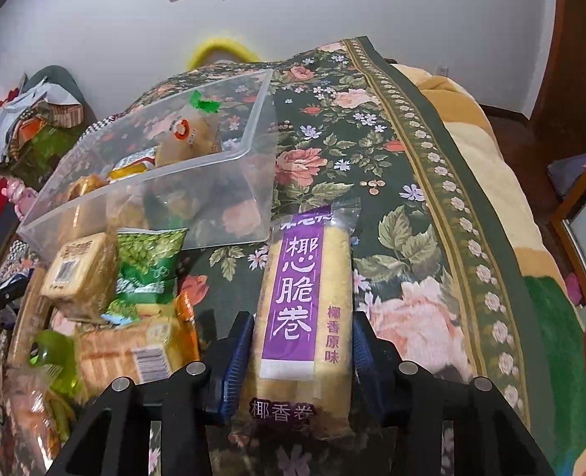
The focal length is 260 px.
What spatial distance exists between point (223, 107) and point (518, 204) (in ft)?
1.029

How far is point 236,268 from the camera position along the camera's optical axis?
156 millimetres

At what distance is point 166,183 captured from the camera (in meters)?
0.125

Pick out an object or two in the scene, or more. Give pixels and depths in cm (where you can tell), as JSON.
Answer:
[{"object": "green pea packet", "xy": [150, 263], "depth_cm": 14.2}, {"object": "orange cracker packet", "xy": [188, 322], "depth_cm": 11.5}, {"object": "tan boxed snack", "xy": [80, 272], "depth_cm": 13.1}, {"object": "clear plastic bin", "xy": [239, 189]}, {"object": "purple label", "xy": [303, 301], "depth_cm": 10.6}, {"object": "wooden door", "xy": [579, 83]}]

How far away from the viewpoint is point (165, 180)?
0.402ft

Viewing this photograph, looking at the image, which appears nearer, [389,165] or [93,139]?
[389,165]

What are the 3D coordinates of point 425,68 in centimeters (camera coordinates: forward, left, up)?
(114.0, -76.4, 102.1)

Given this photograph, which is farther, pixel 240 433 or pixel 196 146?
pixel 196 146

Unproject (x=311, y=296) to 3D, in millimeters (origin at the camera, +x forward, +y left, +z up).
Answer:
(107, -8, -25)

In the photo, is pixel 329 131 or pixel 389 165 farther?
pixel 329 131

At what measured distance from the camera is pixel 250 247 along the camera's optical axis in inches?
6.55

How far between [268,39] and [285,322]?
4.622 feet

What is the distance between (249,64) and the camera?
1.963 feet

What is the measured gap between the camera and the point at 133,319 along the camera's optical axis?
0.129 meters

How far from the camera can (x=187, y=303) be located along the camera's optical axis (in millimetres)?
118

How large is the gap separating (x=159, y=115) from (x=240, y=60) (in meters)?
1.198

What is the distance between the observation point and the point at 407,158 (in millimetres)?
195

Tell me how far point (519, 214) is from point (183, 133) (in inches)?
11.21
